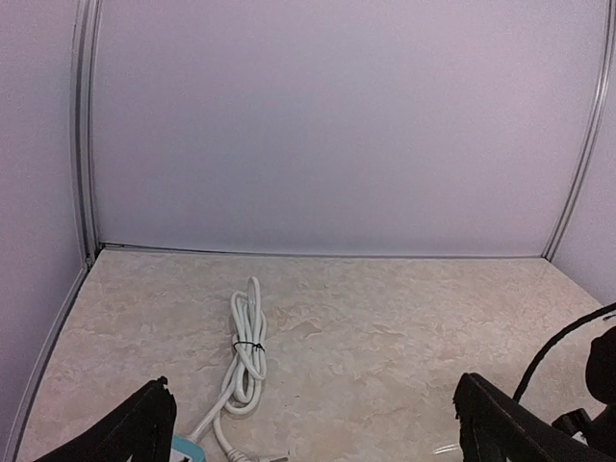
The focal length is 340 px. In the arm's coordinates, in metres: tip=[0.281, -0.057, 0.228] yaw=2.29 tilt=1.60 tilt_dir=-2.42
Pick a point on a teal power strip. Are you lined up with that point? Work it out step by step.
Teal power strip: pixel (183, 445)
Spot straight below the gripper: below the image
Error right in the image ≈ -0.075 m
Error up in the image ≈ 0.077 m
Image right, in the arm's axes = (cos(yaw), sin(yaw)) = (cos(2.29), sin(2.29)) = (-0.659, 0.752)
Image up, in the arm's axes = (-sin(yaw), cos(yaw)) = (-0.752, -0.659)
Move = error right × image right + error up × image up = -0.075 × (-0.659, 0.752) + 0.077 × (-0.752, -0.659) = (-0.008, -0.107) m
New position = tip + move = (0.281, -0.057) + (-0.008, -0.107) = (0.273, -0.164) m
Length of the move = √((-0.008)² + (-0.107)²) = 0.107 m
Lined up (within 0.02 m)? 0.107 ≥ 0.02, so no
